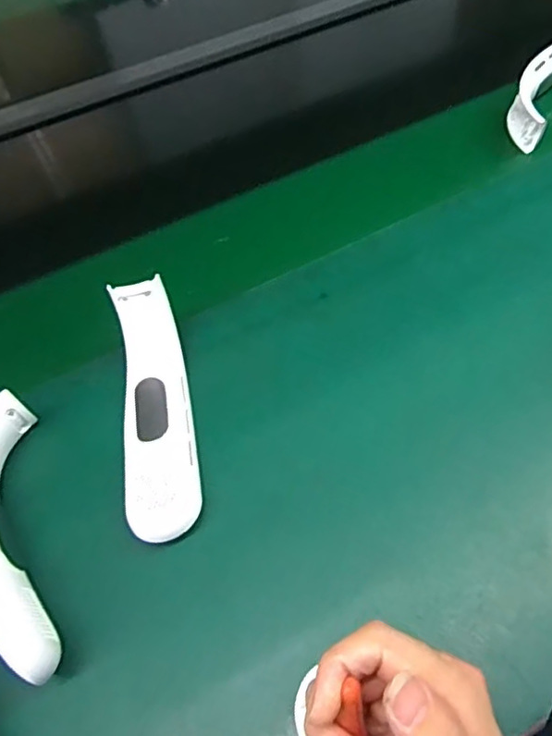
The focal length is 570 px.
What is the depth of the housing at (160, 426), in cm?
42.6
